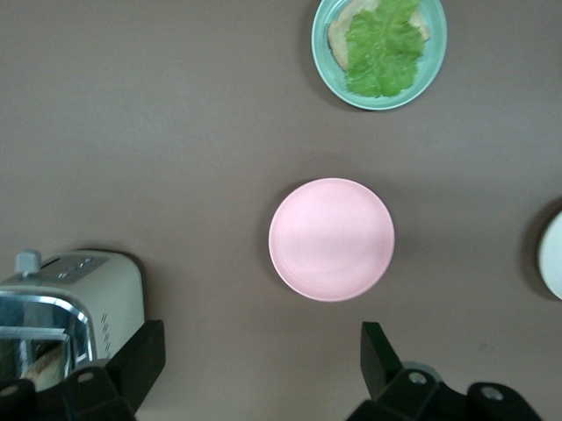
**Question:** If the robot turned its wrist camera as little as possible so that the toaster just slipped out of view, would it turn right or left?
**Answer:** right

**Question:** Going by the picture, should the toaster be shifted left or right to make it less off-centre?
**Answer:** right

